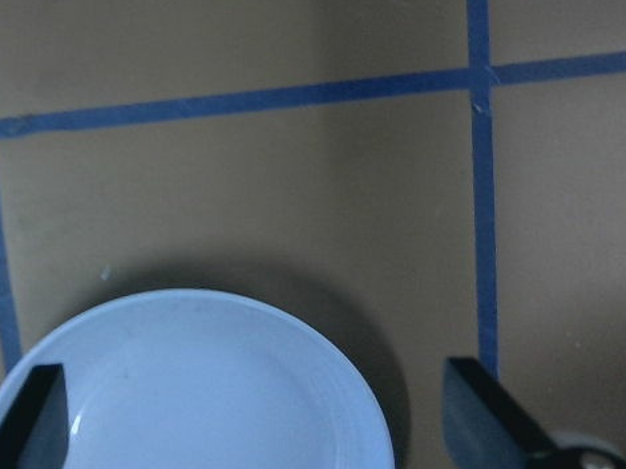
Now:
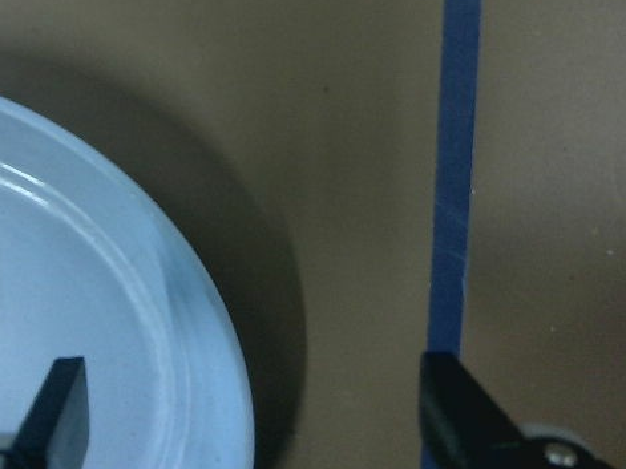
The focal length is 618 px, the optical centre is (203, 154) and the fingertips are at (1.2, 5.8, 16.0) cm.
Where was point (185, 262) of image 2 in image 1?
[349, 374]
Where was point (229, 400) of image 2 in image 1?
[375, 443]
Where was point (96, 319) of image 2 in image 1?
[291, 408]
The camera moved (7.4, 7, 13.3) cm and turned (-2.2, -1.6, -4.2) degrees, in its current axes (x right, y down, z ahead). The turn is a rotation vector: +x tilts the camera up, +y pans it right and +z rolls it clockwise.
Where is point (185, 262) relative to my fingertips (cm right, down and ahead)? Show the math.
In image 1: (349, 374)
Lens distortion: small
Corrected for the turn = (349, 374) rotated by (2.2, 1.6, 4.2) degrees = (350, 360)
Disparity in x = 350 - 185 = 165 px
Pixels from centre = 350 - 203 = 147 px
Depth = (focal length * move right - pixels from centre * move ahead) / disparity = (618 * 7.4 - 147 * 13.3) / 165 = (4573.2 - 1955.1) / 165 = 2618.1 / 165 = 15.9 cm
Right of the camera = (x - centre x) * depth / focal length = (185 - 203) * 15.9 / 618 = -0.5 cm
Down from the camera = (y - centre y) * depth / focal length = (262 - 154) * 15.9 / 618 = 2.8 cm
From the fingertips = (right, down, depth) - fingertips = (-0.5, 2.8, 15.9) - (1.2, 5.8, 16.0) = (-1.7, -3.0, -0.1) cm
Between the fingers? no
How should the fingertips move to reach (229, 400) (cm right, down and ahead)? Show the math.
In image 1: (375, 443)
Lens distortion: small
Corrected for the turn = (375, 443) rotated by (2.2, 1.6, 4.2) degrees = (370, 429)
Disparity in x = 370 - 229 = 141 px
Pixels from centre = 370 - 203 = 167 px
Depth = (focal length * move right - pixels from centre * move ahead) / disparity = (618 * 7.4 - 167 * 13.3) / 141 = (4573.2 - 2221.1) / 141 = 2352.1 / 141 = 16.7 cm
Right of the camera = (x - centre x) * depth / focal length = (229 - 203) * 16.7 / 618 = 0.7 cm
Down from the camera = (y - centre y) * depth / focal length = (400 - 154) * 16.7 / 618 = 6.6 cm
From the fingertips = (right, down, depth) - fingertips = (0.7, 6.6, 16.7) - (1.2, 5.8, 16.0) = (-0.5, 0.8, 0.7) cm
Between the fingers? maybe
